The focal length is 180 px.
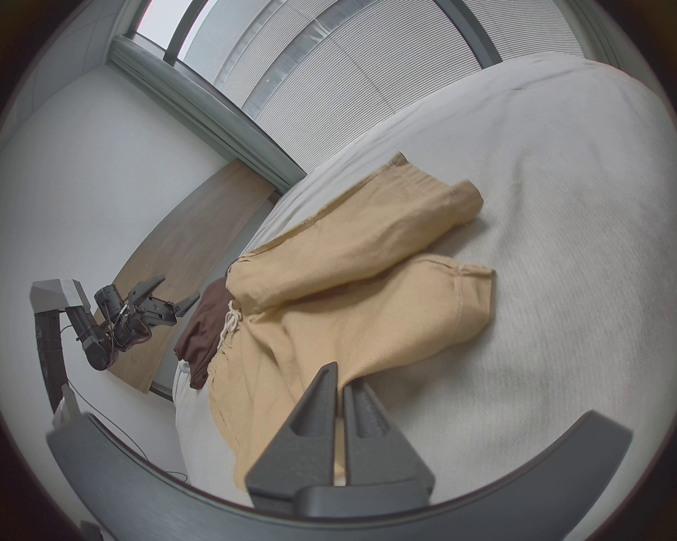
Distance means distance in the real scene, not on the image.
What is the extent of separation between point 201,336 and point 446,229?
0.552 meters

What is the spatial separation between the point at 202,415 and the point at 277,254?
0.349 metres

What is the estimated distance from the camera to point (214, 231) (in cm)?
93.5

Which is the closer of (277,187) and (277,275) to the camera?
(277,275)

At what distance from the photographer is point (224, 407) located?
0.193m

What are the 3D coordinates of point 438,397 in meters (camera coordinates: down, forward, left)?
(0.068, 0.079, -0.054)

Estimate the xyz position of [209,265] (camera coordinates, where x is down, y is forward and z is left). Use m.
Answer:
(-0.035, 0.870, 0.701)

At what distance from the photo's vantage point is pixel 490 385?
0.214ft

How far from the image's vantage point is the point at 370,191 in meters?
0.279

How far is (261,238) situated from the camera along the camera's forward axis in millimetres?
741

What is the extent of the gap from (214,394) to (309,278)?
0.874ft

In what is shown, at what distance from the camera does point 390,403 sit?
0.312 feet

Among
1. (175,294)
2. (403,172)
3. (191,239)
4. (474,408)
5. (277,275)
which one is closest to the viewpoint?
(474,408)

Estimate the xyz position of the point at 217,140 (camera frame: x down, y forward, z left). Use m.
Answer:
(-0.962, 1.007, 0.887)

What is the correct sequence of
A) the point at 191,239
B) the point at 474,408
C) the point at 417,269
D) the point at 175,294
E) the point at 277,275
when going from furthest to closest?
the point at 191,239, the point at 175,294, the point at 277,275, the point at 417,269, the point at 474,408

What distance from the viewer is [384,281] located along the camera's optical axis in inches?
5.52

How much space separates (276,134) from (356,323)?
143.2 centimetres

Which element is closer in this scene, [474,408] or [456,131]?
[474,408]

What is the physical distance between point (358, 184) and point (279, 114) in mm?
1130

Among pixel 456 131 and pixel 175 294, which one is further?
pixel 175 294

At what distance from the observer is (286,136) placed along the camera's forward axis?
1.059m

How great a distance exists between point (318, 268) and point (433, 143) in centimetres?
29.1

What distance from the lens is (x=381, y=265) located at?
0.136m
